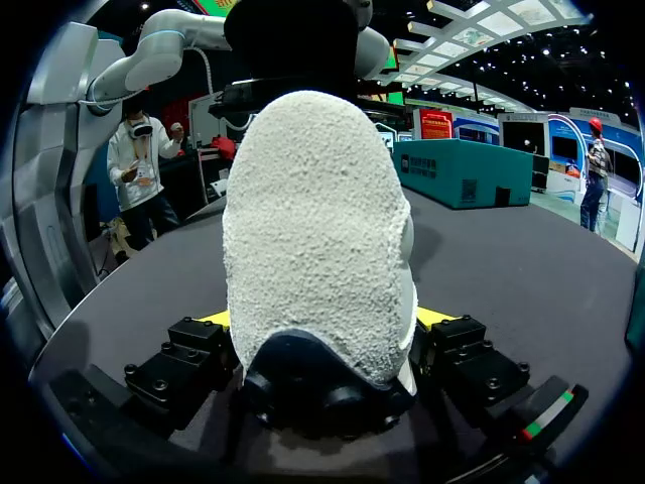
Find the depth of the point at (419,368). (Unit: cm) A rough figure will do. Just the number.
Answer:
7
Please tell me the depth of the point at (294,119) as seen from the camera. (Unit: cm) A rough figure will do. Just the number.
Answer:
6
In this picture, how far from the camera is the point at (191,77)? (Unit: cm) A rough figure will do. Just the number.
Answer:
326
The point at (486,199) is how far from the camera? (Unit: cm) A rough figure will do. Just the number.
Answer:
36
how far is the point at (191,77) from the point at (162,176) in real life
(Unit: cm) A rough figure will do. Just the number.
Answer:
381
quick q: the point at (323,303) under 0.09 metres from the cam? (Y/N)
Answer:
Y
